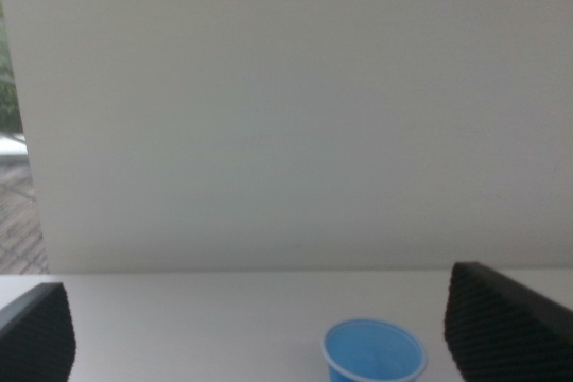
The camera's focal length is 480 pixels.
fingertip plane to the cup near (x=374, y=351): 20.7 cm
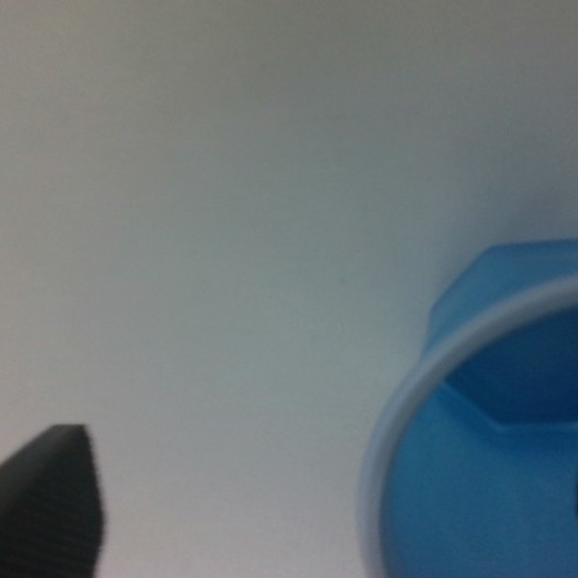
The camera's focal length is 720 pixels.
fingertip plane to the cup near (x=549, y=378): 4.8 cm
